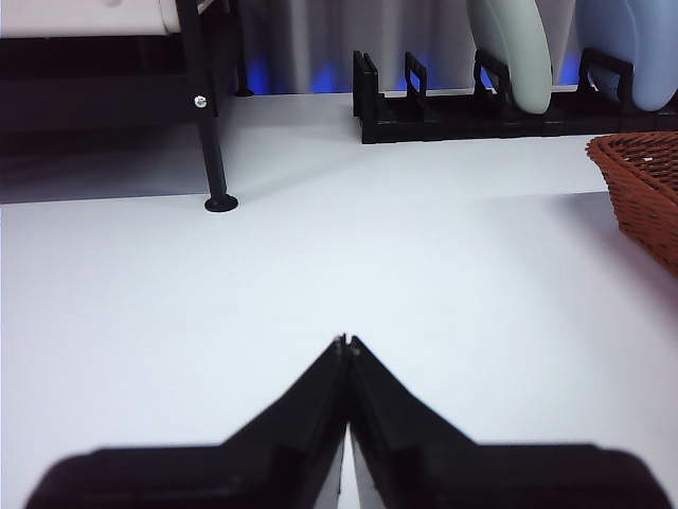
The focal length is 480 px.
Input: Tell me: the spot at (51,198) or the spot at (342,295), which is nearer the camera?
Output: the spot at (342,295)
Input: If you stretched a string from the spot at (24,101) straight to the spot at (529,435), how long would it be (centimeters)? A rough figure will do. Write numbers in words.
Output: thirty-nine centimetres
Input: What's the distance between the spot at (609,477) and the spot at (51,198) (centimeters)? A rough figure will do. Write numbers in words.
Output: forty-nine centimetres
